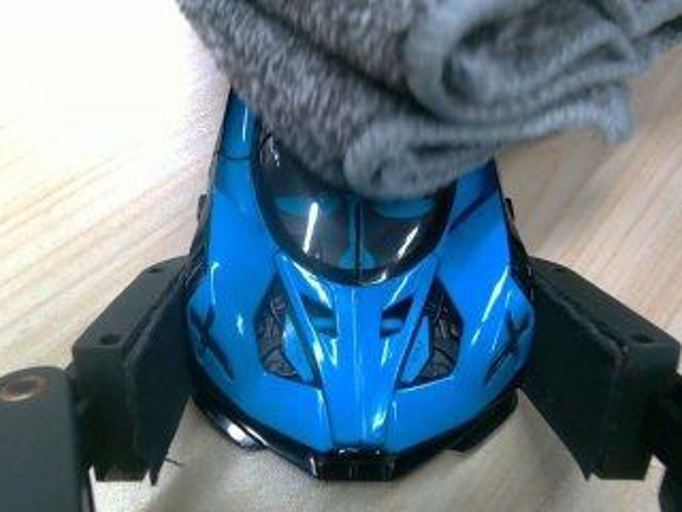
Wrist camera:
(1) Estimate the camera's range to the blue toy car seen at column 356, row 321. Don't guess: give "None" if it isn't shown.
Solution: The camera sees the blue toy car seen at column 356, row 321 at a depth of 7.7 cm.
(2) Can you estimate how far the spot at pixel column 518, row 97 is from the spot at pixel column 508, row 237?
Solution: The distance from the spot at pixel column 508, row 237 to the spot at pixel column 518, row 97 is 2.5 cm.
